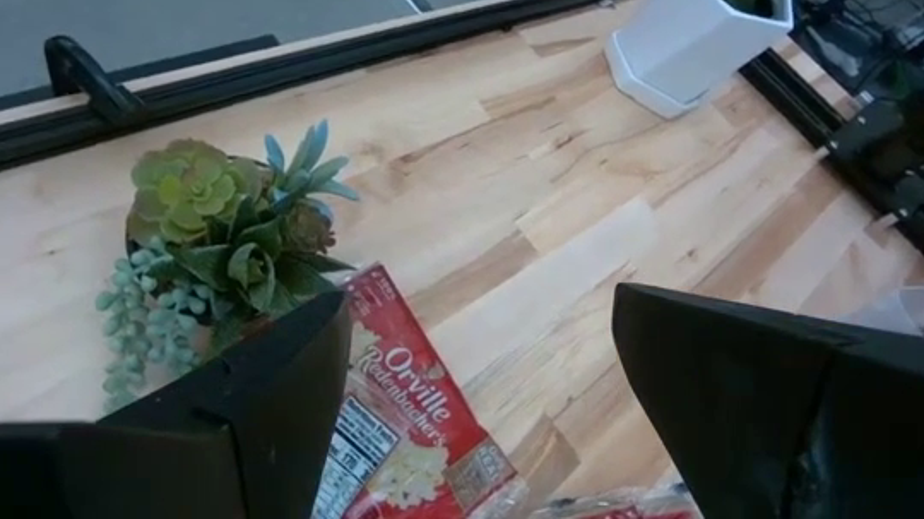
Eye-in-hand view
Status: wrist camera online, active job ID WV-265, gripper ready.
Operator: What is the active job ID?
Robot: WV-265
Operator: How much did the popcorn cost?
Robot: I can't tell the popcorn's price from the photo.
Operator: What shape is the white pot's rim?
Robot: The white pot looks angular and many-sided, like a hexagon.
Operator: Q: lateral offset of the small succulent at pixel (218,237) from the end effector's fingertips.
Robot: Approximately 0.119 m left.
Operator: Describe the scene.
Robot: A light wooden tabletop is seen from above between two dark gripper fingers. An arrangement of succulents sits on the left beside a red Orville Redenbacher's popcorn package, and a white planter stands near the top right. Black rails run along the edges of the table.
